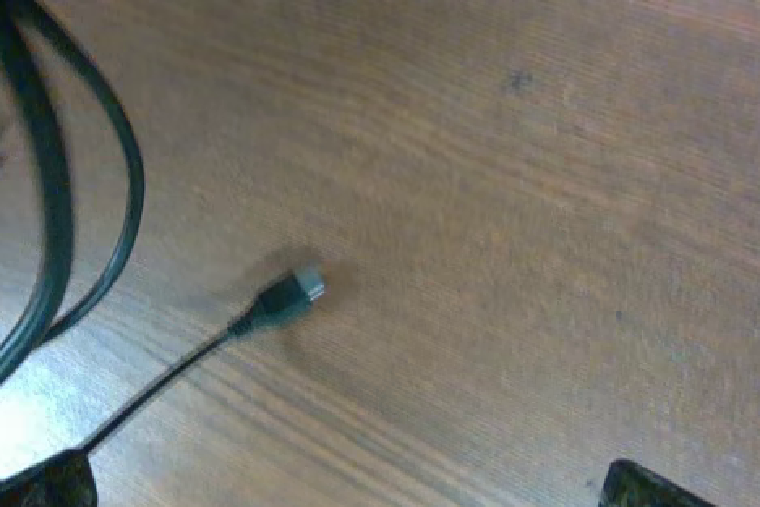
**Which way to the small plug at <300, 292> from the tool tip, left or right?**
left

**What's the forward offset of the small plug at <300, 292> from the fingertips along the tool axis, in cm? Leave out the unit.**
18

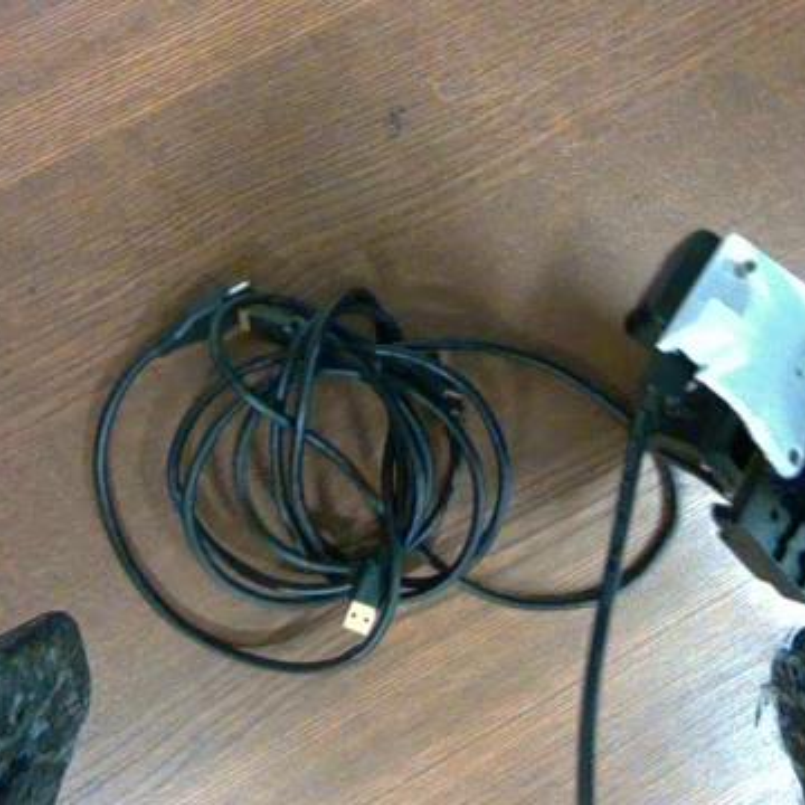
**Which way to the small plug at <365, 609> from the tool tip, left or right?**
left

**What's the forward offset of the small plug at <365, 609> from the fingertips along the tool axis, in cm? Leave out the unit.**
19

